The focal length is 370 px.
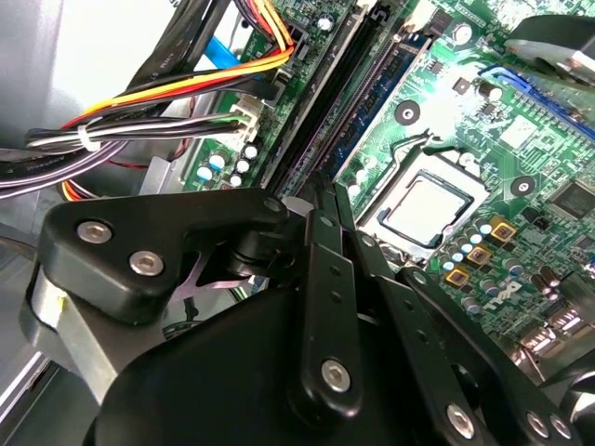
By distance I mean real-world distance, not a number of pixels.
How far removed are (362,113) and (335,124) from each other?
14 millimetres

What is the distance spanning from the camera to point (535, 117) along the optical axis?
173 millimetres

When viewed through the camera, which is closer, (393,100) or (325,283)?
(325,283)

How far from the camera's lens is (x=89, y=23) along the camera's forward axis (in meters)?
0.180

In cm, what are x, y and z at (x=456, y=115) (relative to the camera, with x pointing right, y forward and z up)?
(7.7, 17.5, 5.0)

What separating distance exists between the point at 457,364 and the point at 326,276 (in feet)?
0.148

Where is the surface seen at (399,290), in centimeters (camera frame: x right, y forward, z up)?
(2.9, 10.2, -2.0)

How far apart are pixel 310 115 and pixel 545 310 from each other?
0.643 feet

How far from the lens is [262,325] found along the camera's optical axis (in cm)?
7.8

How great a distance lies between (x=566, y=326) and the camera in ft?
0.756

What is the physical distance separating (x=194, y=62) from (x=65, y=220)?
0.253ft

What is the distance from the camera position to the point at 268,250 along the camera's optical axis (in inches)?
4.50

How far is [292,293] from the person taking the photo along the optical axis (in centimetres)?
9.2

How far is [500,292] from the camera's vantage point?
0.228m

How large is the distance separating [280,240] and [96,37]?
6.01 inches

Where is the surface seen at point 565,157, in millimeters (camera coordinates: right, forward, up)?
(135, 183, 31)

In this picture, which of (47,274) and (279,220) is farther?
(279,220)

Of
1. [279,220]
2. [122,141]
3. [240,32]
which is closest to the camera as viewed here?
[279,220]

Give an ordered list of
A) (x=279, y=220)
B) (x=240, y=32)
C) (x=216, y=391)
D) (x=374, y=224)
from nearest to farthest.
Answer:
(x=216, y=391)
(x=279, y=220)
(x=240, y=32)
(x=374, y=224)

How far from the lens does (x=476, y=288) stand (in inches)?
9.00

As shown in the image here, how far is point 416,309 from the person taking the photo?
96 mm
